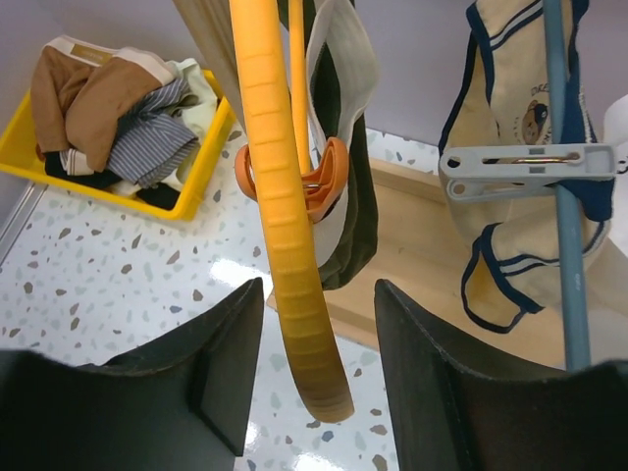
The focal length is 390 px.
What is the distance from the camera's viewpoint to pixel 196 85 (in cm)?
59.9

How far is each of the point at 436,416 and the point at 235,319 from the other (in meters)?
0.06

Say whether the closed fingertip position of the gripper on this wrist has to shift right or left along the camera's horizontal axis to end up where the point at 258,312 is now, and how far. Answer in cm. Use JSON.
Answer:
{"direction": "left", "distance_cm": 2.1}

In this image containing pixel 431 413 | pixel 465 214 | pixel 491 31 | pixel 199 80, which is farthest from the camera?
pixel 199 80

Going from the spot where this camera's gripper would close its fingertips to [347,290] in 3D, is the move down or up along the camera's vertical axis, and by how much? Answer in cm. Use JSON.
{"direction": "down", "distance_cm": 5.1}

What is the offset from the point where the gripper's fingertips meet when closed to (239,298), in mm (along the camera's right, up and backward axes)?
(-24, 0, 31)

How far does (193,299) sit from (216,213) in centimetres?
13.7

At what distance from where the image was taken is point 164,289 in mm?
584

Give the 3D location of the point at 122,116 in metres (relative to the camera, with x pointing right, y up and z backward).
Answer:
(-0.286, 0.179, -0.548)

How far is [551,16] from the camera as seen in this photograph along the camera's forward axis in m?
0.16

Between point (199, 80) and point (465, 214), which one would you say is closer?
point (465, 214)

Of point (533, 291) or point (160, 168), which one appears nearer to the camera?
point (533, 291)

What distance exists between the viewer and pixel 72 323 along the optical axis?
1.941 ft

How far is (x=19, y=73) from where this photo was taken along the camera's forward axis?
65.3cm

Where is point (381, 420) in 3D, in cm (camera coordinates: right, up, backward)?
(7.6, -22.8, -48.9)

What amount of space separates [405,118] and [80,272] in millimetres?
559

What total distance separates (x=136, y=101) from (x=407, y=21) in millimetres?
382

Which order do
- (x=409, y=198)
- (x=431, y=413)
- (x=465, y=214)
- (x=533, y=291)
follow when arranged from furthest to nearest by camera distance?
(x=409, y=198) > (x=465, y=214) > (x=533, y=291) > (x=431, y=413)

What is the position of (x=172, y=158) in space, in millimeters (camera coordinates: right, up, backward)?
(-220, 122, -565)

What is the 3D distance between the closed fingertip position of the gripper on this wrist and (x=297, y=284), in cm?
5.8

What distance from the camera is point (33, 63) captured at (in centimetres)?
67.1

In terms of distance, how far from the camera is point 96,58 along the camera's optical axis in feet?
2.00

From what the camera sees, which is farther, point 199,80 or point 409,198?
point 199,80

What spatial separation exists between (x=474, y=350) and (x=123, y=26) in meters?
0.73

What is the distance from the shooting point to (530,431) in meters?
0.04

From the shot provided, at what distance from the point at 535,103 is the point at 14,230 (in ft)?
2.61

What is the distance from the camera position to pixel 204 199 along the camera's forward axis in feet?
2.02
